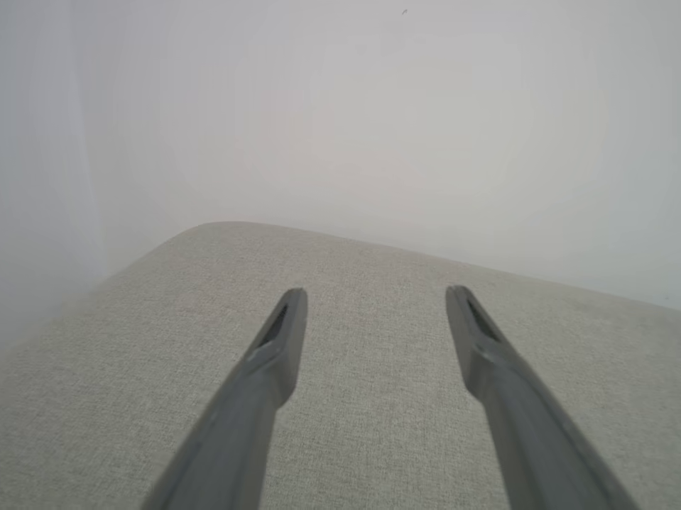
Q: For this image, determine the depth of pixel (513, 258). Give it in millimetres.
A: 668 mm.
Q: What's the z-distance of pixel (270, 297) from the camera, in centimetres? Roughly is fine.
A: Depth: 37 cm.
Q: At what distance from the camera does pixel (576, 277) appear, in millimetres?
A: Somewhere near 668 mm.
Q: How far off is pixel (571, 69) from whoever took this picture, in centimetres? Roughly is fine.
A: That's 49 cm.
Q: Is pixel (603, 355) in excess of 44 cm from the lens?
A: no
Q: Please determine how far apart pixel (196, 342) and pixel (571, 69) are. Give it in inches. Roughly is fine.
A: ~25 in
